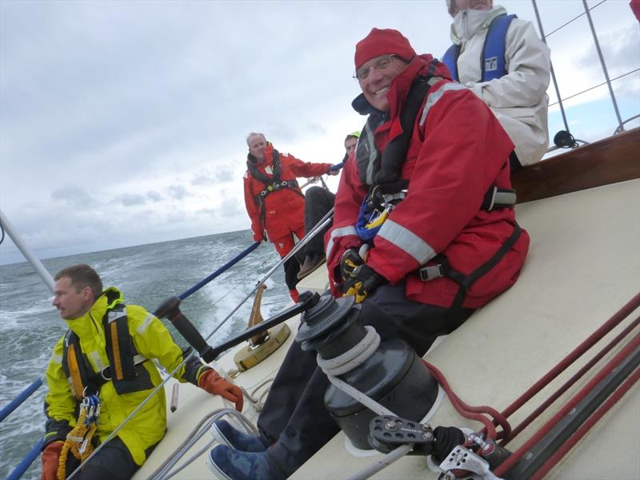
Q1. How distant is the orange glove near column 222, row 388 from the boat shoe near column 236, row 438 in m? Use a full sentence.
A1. Taking depth into account, the boat shoe near column 236, row 438 and the orange glove near column 222, row 388 are 0.92 m apart.

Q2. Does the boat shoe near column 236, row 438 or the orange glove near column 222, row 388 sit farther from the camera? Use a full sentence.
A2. Between the boat shoe near column 236, row 438 and the orange glove near column 222, row 388, the greater distance from the camera belongs to the orange glove.

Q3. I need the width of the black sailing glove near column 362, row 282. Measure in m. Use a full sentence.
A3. The black sailing glove near column 362, row 282 is roughly 0.09 m across.

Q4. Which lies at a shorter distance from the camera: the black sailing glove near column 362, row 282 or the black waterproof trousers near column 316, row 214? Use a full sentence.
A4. In this photo, of the black sailing glove near column 362, row 282 and the black waterproof trousers near column 316, row 214, the one closer to the camera is the black sailing glove.

